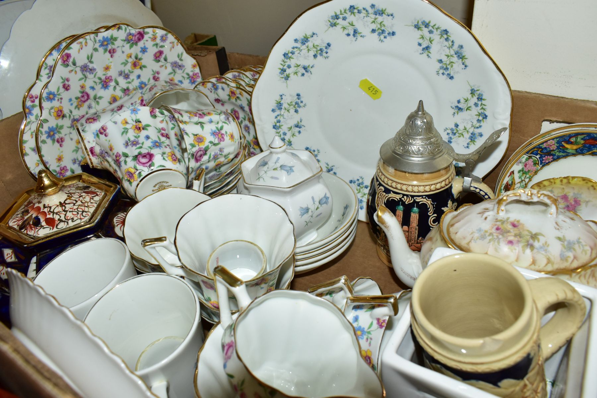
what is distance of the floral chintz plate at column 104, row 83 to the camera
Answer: 523 millimeters
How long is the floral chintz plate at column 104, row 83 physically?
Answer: 163 millimeters
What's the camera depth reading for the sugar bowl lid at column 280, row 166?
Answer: 455 millimeters
